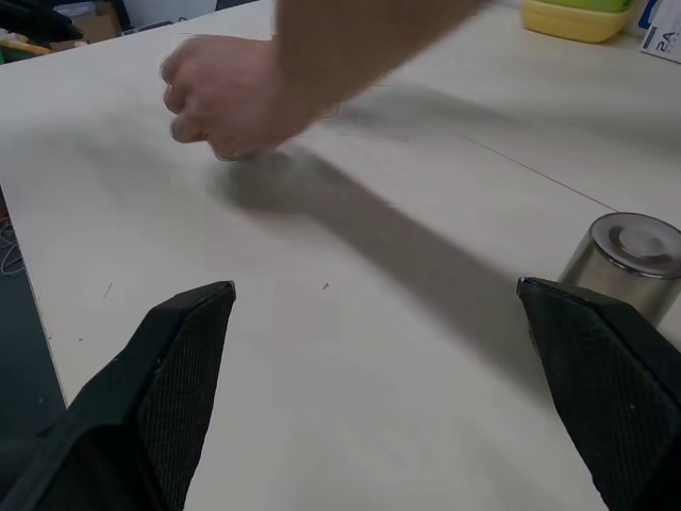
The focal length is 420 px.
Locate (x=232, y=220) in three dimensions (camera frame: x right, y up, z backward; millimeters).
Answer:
(-78, 26, -318)

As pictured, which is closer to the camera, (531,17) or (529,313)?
(529,313)

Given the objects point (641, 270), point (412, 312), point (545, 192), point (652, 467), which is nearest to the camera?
point (652, 467)

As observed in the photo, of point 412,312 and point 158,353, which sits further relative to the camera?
point 412,312

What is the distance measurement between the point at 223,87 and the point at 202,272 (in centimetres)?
12.7

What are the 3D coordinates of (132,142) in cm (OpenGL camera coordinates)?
(-19.9, 11.1, -40.9)

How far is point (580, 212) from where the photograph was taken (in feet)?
1.04

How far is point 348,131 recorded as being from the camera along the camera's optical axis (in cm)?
41.4

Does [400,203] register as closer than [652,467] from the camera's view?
No

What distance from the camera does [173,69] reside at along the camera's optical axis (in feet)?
1.00

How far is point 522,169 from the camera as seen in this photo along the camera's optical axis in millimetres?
359

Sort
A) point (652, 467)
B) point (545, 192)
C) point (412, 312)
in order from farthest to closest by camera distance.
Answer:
point (545, 192) → point (412, 312) → point (652, 467)

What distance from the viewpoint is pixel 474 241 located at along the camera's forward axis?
0.961 ft

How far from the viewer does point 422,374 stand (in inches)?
8.49

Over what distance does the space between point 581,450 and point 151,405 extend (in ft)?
0.25

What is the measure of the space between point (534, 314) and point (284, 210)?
0.815ft

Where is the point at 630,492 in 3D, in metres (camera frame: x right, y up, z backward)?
(0.046, -0.037, -0.064)

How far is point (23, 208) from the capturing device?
34.2 centimetres

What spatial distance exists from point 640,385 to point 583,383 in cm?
1.4

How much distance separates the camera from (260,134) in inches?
11.46

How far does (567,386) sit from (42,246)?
0.35 m

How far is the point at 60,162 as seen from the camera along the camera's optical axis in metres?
0.39

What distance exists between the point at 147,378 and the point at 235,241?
0.807 ft
